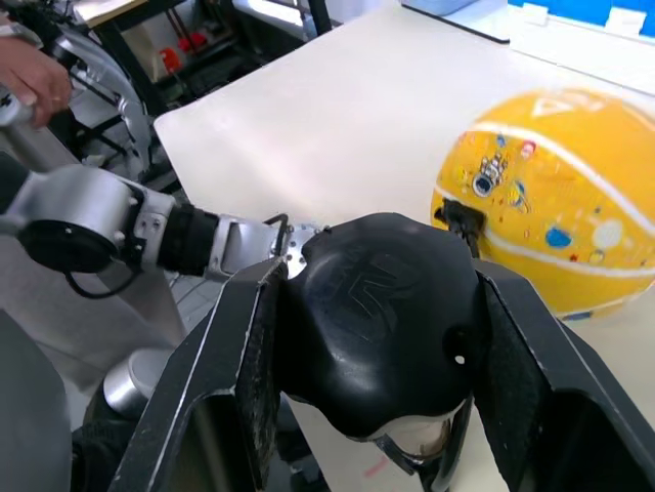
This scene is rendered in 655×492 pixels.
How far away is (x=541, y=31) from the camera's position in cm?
53.4

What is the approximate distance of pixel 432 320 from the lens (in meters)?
0.073

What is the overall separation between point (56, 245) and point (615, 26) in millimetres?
601

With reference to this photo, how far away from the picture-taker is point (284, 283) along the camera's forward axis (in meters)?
0.090

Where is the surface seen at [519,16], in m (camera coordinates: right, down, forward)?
(0.262, -0.309, 0.550)

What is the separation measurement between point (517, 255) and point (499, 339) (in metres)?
0.214

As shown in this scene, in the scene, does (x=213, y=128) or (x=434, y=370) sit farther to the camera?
(x=213, y=128)

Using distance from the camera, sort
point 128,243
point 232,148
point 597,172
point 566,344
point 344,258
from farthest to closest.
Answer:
point 232,148 → point 128,243 → point 597,172 → point 344,258 → point 566,344

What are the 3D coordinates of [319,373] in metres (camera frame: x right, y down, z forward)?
(-0.002, 0.024, 0.074)

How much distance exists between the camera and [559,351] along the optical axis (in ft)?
0.202

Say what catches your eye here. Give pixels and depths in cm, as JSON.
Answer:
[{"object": "black handle", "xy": [379, 318], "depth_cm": 7.4}]

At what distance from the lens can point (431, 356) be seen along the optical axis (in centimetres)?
7.1

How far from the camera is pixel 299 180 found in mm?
534

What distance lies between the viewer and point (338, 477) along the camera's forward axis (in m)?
0.307

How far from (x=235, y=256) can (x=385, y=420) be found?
11.13 inches

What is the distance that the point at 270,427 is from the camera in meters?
0.074

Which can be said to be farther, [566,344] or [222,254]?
[222,254]
